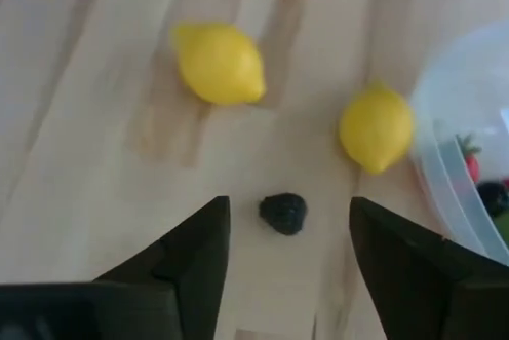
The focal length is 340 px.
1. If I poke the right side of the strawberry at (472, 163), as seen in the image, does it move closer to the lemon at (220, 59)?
yes
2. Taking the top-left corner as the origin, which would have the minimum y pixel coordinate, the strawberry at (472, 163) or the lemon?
the lemon
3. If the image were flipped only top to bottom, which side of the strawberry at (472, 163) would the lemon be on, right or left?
left
